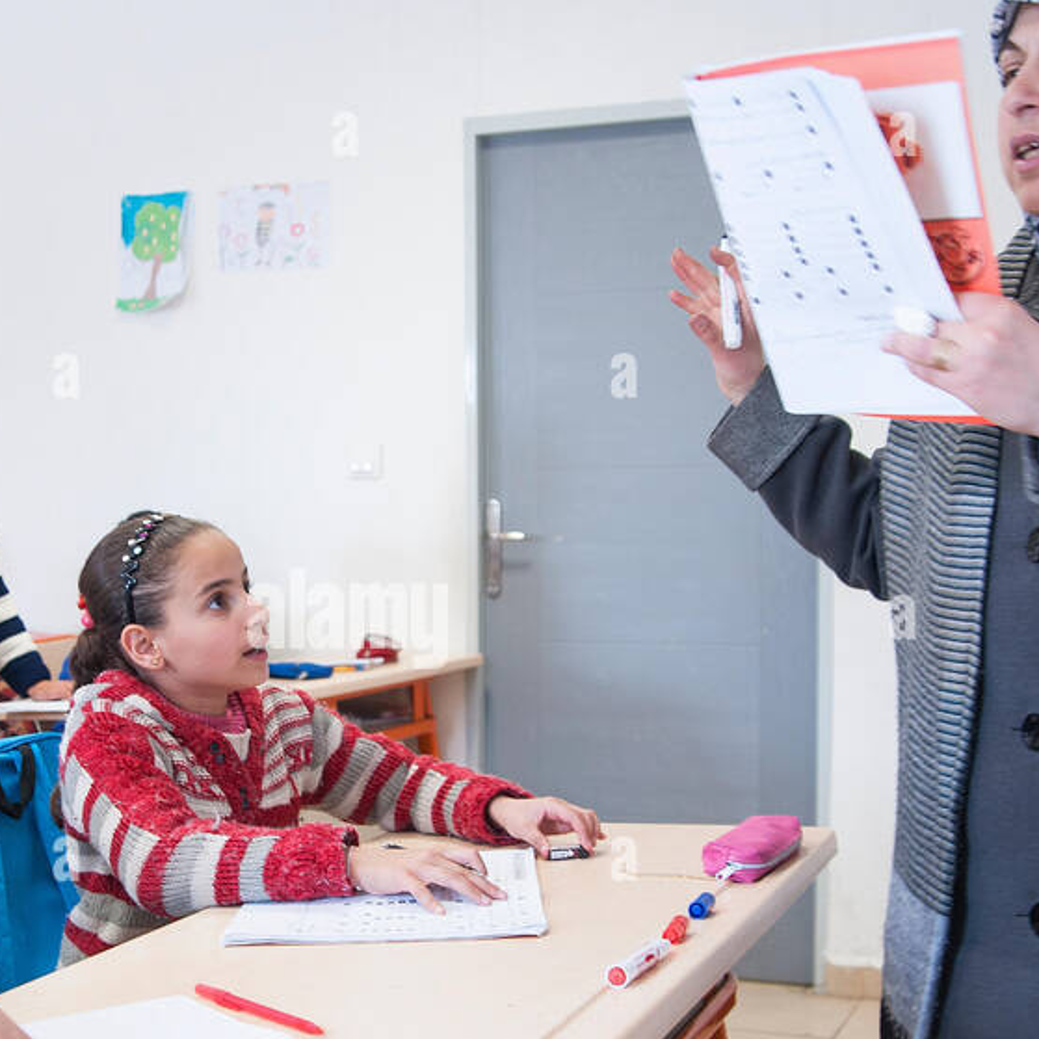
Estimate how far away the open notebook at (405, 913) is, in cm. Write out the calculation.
Edge pixels: (222, 933), (545, 909)
True size ~ 30.0 cm
Apparent size = sqrt((545 - 222)**2 + (933 - 909)**2) = 324 px
Focal length ~ 1690 px
Depth = focal length * true size / apparent size = 1690 * 30.0 / 324 = 156.5 cm
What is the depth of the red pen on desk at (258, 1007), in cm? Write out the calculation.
Edge pixels: (193, 988), (321, 1034)
True size ~ 10.5 cm
Apparent size = sqrt((321 - 193)**2 + (1034 - 988)**2) = 136 px
Depth = focal length * true size / apparent size = 1690 * 10.5 / 136 = 130.5 cm
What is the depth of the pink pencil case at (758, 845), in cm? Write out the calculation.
Edge pixels: (707, 876), (799, 819)
True size ~ 11.3 cm
Apparent size = sqrt((799 - 707)**2 + (876 - 819)**2) = 108 px
Depth = focal length * true size / apparent size = 1690 * 11.3 / 108 = 176.8 cm
